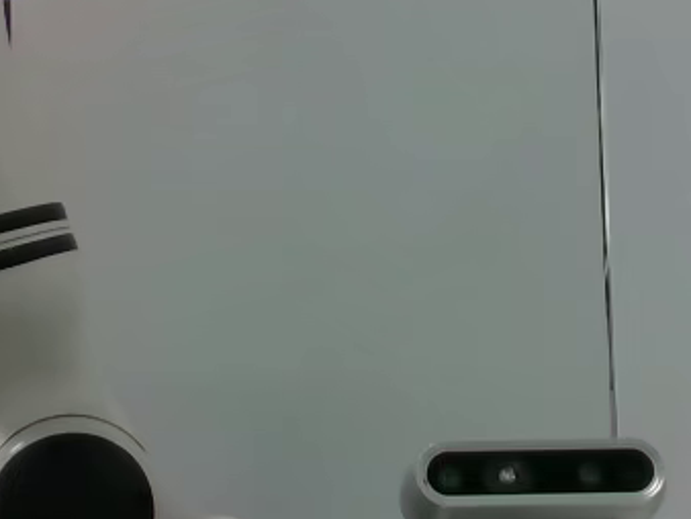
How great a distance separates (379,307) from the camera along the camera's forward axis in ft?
2.735

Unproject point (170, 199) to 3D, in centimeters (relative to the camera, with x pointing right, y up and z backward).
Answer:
(-11.8, 4.0, -85.3)

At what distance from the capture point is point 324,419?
82.0 cm

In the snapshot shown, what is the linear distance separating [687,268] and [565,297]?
0.276ft

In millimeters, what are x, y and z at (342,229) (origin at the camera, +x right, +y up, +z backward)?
(-2, 20, -845)

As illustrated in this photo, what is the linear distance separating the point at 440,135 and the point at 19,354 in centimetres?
43.5

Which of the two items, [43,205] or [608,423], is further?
[608,423]

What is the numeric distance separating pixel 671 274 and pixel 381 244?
197mm

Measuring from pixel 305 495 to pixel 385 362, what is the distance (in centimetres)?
10.3

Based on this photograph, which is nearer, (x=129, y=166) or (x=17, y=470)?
(x=17, y=470)

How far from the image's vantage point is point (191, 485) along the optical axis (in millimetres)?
814

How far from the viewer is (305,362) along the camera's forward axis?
828mm

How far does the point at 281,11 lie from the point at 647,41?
0.826ft

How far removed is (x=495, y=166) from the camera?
0.847 m

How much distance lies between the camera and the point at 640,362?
2.671 feet

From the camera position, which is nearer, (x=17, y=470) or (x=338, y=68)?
(x=17, y=470)

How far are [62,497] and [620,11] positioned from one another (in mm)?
543

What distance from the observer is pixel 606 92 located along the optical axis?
842mm

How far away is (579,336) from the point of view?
0.823 m

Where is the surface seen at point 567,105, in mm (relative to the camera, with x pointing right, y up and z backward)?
(152, 106, -848)

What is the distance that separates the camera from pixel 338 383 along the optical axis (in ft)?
2.704
